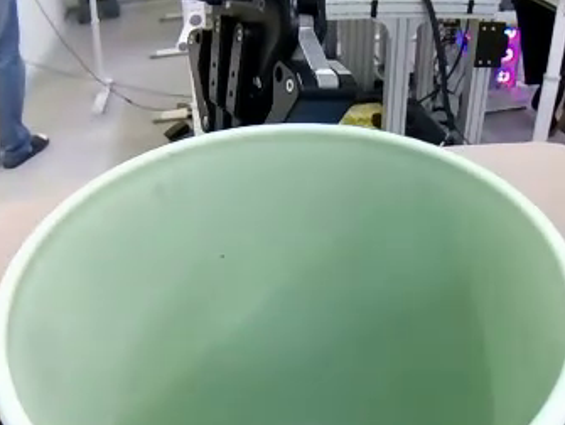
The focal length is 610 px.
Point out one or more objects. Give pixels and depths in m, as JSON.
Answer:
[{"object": "pale green tumbler", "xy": [294, 371], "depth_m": 0.147}]

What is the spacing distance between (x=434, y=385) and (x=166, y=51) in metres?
3.79

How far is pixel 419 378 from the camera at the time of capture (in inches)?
5.25

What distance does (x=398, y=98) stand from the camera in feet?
6.19

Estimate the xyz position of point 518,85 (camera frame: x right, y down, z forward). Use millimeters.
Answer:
(1112, -638, 2758)

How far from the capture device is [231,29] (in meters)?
0.27

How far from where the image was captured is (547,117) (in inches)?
82.44

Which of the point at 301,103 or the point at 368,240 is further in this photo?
the point at 301,103

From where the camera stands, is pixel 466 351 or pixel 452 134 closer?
pixel 466 351

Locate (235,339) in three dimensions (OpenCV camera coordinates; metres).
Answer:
(-0.011, 0.029, 0.140)

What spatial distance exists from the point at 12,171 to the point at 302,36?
8.293 feet

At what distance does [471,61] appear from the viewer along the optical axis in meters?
1.82

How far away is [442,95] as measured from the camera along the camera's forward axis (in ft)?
6.10

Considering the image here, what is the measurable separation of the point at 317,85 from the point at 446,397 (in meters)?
0.14

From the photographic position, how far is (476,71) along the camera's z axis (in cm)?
183.3

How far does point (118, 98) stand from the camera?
3.08 m

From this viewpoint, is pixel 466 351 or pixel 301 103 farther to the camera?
pixel 301 103

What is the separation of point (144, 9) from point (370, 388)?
496.3cm
